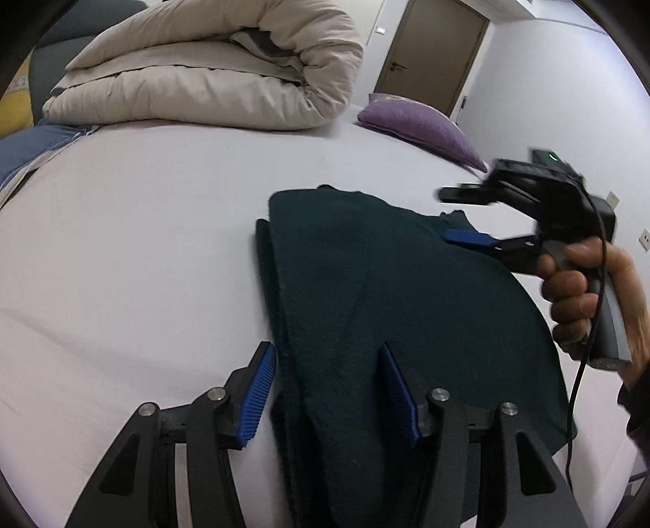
farther from camera (the point at x=421, y=290 vs the point at x=422, y=78): The point at x=422, y=78.
3D distance between the point at x=508, y=144 and the point at x=422, y=78: 1224 millimeters.
depth at the point at x=508, y=144: 1499 millimeters.
